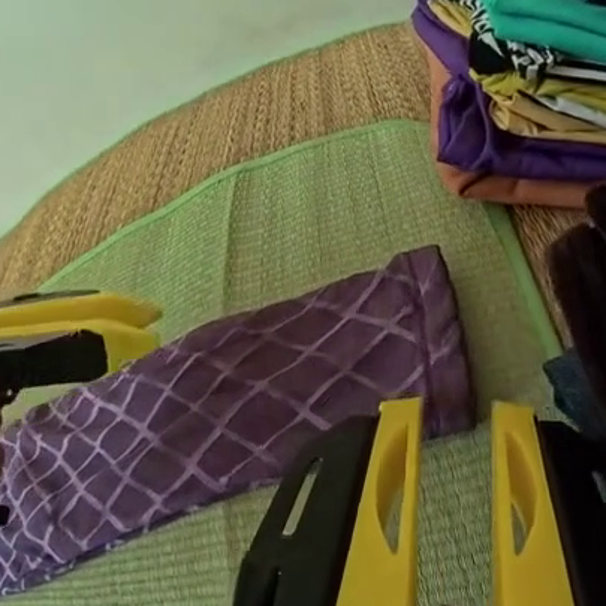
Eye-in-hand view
Question: The surface at (x=407, y=377) or the surface at (x=602, y=204): which one is nearer the camera?
Answer: The surface at (x=602, y=204).

Question: Ranking the surface at (x=160, y=513) and the surface at (x=320, y=99) by distance from the camera, which comes out farther?
Answer: The surface at (x=320, y=99).

Question: For the log: distance between the surface at (x=602, y=204) and the surface at (x=512, y=60)?
Answer: Around 13.0 cm.

Question: From the surface at (x=320, y=99), how far is the surface at (x=160, y=513)?
Answer: Around 38.7 cm.

